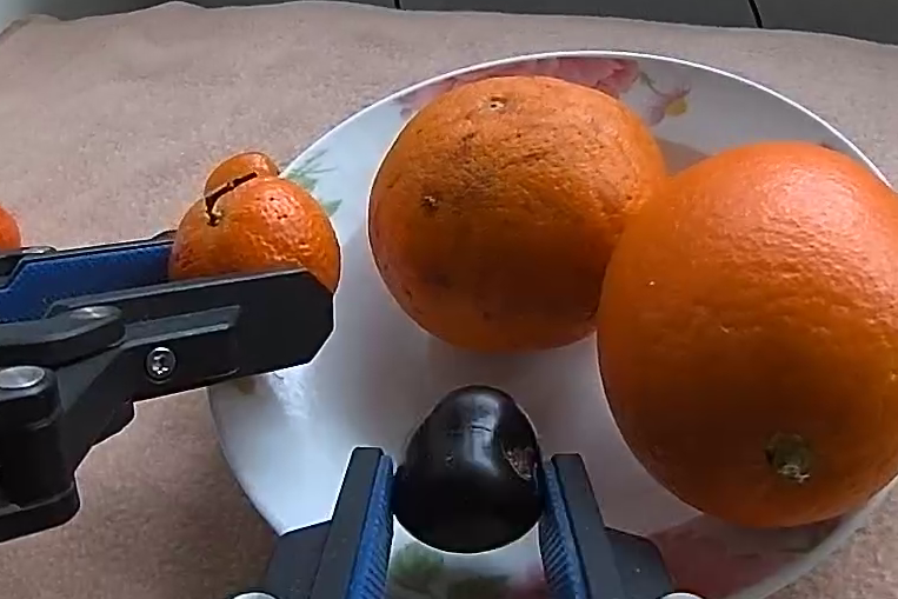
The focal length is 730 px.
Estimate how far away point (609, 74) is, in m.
0.218
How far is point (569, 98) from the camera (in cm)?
15.8
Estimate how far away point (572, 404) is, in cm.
17.0
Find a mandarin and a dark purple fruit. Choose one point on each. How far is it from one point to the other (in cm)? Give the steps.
Mandarin: at (257, 237), depth ≈ 13.8 cm
Dark purple fruit: at (469, 472), depth ≈ 10.8 cm
Gap across the image ≈ 5.6 cm
Depth gap = 13.8 − 10.8 = 3.0 cm
Total distance = √(gap across the image² + depth gap²) = √(5.6² + 3.0²) = 6.4 cm
